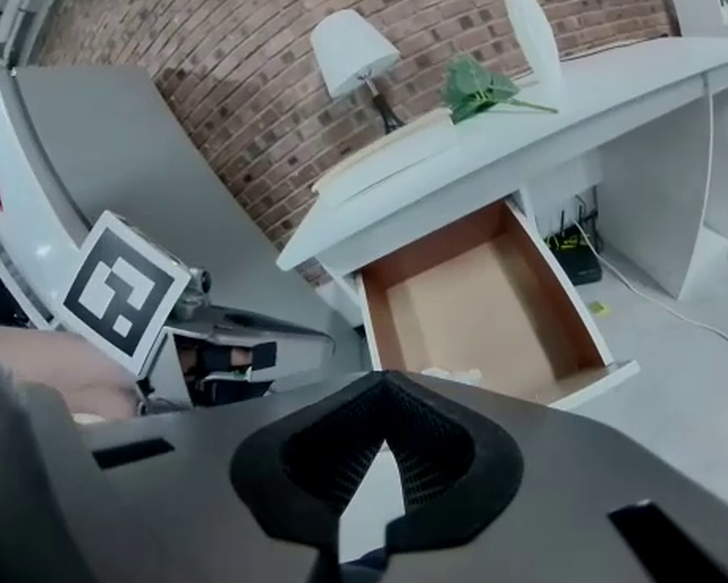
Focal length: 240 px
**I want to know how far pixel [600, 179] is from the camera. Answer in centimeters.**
55.2 centimeters

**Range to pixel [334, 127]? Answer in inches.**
26.2 inches

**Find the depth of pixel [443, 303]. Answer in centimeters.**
42.6 centimeters

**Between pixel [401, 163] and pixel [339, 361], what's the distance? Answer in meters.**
0.821 meters

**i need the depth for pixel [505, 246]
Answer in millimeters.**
389 millimeters

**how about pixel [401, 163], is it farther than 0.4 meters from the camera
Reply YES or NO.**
NO

